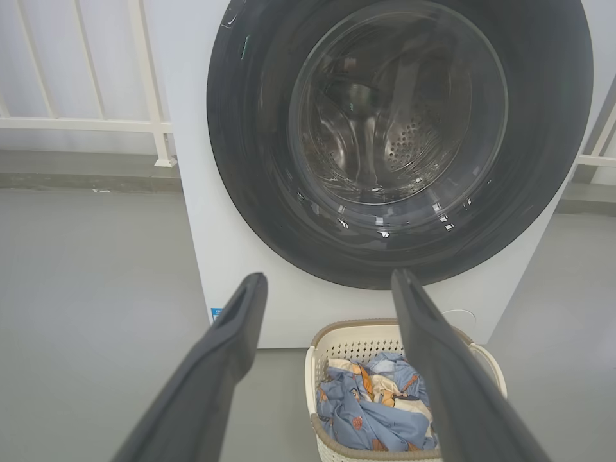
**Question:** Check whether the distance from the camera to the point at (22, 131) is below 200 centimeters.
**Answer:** Yes.

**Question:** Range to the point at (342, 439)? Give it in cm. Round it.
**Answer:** 46 centimeters.

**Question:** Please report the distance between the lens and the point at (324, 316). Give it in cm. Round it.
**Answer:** 57 centimeters.

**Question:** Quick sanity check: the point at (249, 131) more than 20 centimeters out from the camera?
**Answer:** Yes.

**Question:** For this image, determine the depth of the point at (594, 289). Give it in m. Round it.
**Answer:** 0.79 meters.

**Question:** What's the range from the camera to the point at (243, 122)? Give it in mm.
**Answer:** 366 millimeters.

